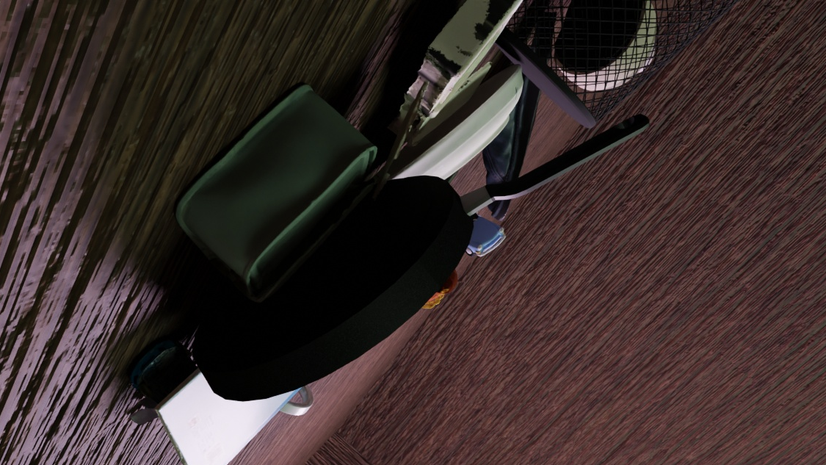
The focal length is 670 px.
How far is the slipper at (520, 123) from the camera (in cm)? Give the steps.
Edge pixels: (534, 0), (496, 220)
Actual size parallel to the image plane ≈ 28.0 cm
Size in pixels = √((534 - 496)² + (220 - 0)²) = 223 px
Distance from the camera = focal length × actual size / size in pixels = 670 × 28.0 / 223 = 84.1 cm
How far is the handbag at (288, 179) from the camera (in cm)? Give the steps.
Edge pixels: (210, 259), (347, 122)
Actual size parallel to the image plane ≈ 12.8 cm
Size in pixels = √((347 - 210)² + (259 - 122)²) = 194 px
Distance from the camera = focal length × actual size / size in pixels = 670 × 12.8 / 194 = 44.2 cm
